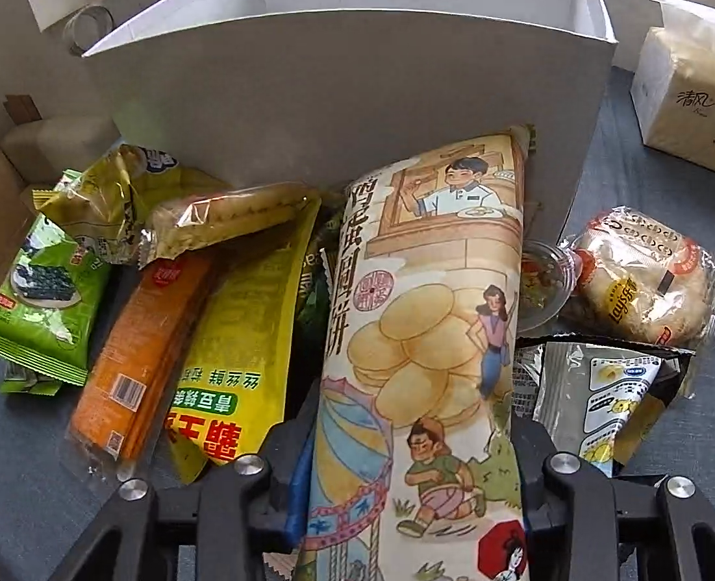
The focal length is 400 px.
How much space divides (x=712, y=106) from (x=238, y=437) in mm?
336

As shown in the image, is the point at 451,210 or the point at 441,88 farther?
the point at 441,88

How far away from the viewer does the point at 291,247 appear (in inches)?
6.56

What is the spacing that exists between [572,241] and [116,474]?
0.262 m

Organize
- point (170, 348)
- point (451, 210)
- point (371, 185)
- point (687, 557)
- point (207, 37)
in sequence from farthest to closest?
1. point (170, 348)
2. point (207, 37)
3. point (371, 185)
4. point (451, 210)
5. point (687, 557)

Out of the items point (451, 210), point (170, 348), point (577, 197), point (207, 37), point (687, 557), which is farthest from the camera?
point (577, 197)

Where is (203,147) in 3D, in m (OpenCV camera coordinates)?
(-0.095, -0.085, 0.218)

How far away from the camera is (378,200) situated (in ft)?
0.388

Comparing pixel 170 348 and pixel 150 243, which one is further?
pixel 170 348

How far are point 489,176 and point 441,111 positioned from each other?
2.15 inches

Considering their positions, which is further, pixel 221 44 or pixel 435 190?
pixel 221 44

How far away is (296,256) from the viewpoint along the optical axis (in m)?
0.159

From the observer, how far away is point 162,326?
181mm

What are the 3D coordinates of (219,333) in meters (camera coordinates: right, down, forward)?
(-0.059, 0.018, 0.164)

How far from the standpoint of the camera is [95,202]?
18.8 centimetres

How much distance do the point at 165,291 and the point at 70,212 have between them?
79mm

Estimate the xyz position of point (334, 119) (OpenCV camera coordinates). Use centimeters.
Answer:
(-1.2, -7.6, 16.8)

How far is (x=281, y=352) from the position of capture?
0.454ft

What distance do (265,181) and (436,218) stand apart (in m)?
0.152

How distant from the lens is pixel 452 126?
0.148 m

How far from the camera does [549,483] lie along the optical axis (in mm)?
69

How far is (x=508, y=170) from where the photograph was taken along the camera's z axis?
10.6 cm

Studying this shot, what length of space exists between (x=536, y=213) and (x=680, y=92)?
163mm
